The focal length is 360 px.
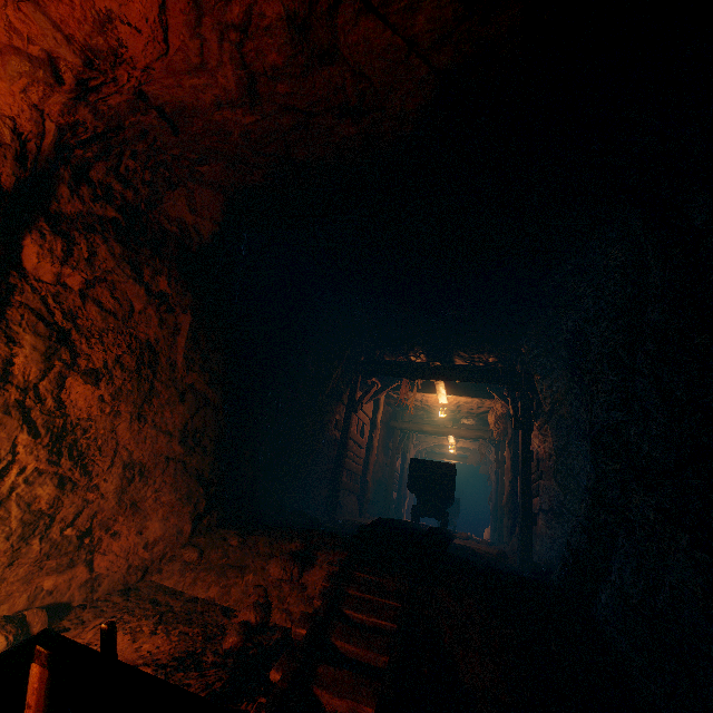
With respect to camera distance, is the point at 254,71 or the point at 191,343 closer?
the point at 254,71

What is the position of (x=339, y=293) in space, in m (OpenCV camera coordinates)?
(-0.37, -1.33, 7.55)

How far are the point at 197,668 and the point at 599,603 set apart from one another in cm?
347

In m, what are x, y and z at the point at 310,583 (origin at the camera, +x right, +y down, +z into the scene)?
(-0.47, 2.31, 3.63)

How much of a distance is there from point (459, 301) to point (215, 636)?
6.08m

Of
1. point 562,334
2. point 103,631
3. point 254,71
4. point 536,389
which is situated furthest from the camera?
point 536,389

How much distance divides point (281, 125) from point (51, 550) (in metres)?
4.42

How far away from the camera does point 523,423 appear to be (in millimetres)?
7906

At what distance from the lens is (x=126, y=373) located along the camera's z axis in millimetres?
3791

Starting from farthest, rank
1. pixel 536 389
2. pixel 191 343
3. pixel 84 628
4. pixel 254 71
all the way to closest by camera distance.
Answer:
pixel 536 389, pixel 191 343, pixel 84 628, pixel 254 71

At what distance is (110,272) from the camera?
140 inches

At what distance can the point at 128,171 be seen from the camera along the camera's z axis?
11.2 ft

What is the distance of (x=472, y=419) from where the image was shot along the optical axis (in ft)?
48.7

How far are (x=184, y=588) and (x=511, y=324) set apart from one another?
7.02 metres

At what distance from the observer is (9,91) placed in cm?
216

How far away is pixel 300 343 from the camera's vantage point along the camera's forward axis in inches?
289

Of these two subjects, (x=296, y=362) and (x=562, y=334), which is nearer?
(x=562, y=334)

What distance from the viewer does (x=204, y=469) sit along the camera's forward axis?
4.61 metres

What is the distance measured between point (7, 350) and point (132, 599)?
2652mm

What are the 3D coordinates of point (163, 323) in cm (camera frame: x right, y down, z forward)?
(-223, -38, 411)

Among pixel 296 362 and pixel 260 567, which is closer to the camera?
pixel 260 567

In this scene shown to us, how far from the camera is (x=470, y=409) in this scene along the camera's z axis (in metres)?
13.1

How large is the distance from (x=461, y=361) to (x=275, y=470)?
542 centimetres
